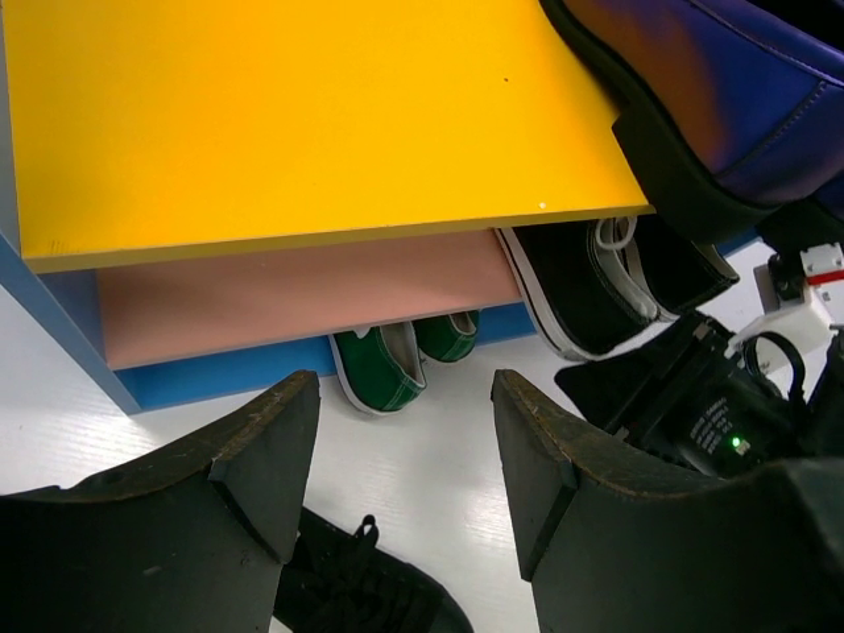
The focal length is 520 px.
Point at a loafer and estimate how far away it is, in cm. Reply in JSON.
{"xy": [728, 131], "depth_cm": 24.2}
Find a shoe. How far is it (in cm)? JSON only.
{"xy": [376, 359], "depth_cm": 42.8}
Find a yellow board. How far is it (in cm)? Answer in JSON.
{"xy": [186, 128], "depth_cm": 20.6}
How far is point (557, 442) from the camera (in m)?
0.09
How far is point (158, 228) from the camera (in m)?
0.19
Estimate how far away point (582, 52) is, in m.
0.30
